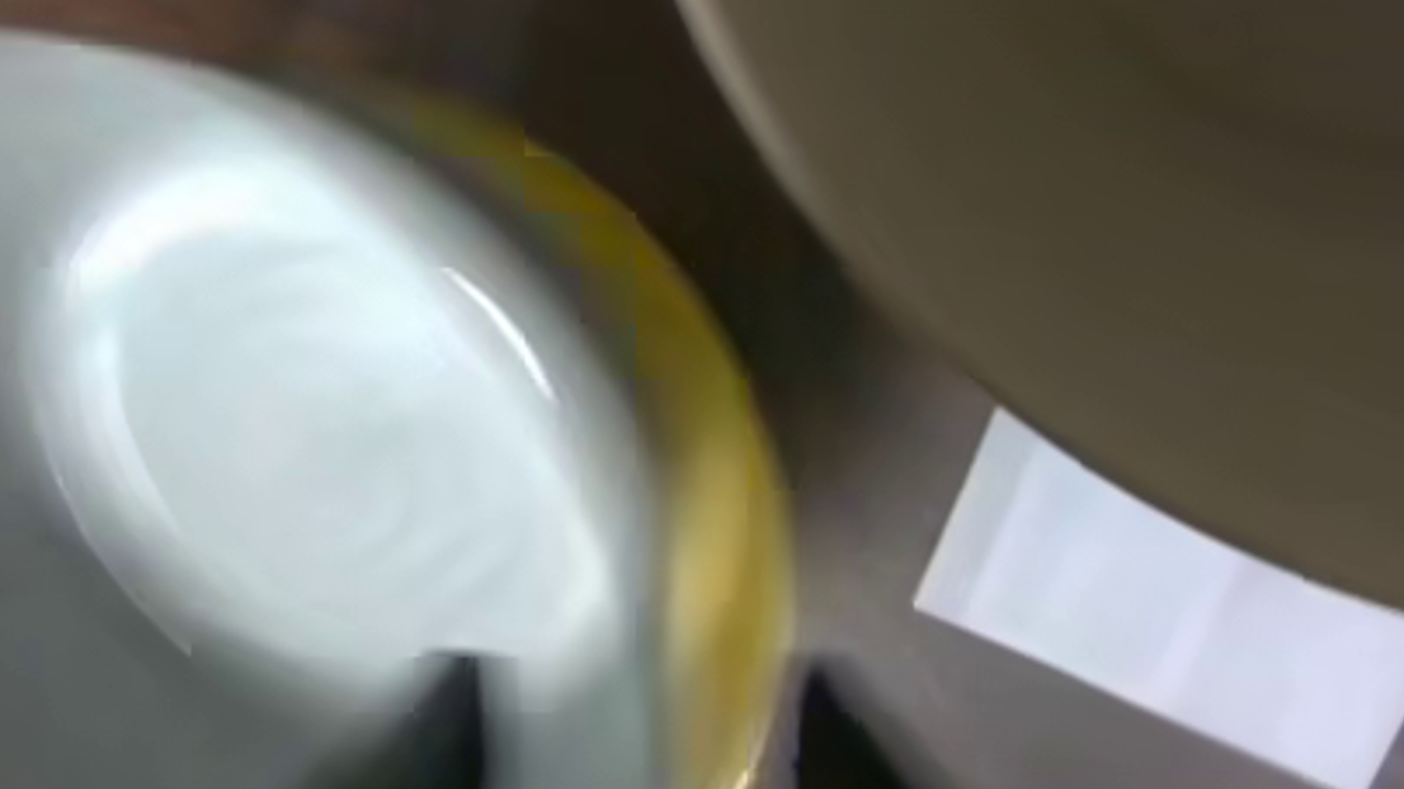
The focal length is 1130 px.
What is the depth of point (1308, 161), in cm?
15.8
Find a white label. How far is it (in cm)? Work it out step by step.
Position in the image: (1176, 596)
Edge pixels: (953, 506), (1402, 725)
Apparent size = √((1402 − 953)² + (725 − 506)²) = 500 px
Actual size ≈ 7.4 cm
Distance = focal length × actual size ÷ apparent size = 1130 × 7.4 ÷ 500 = 16.7 cm
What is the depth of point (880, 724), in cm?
19.2
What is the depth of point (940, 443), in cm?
18.4
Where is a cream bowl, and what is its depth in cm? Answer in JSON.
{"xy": [1193, 60], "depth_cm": 16.3}
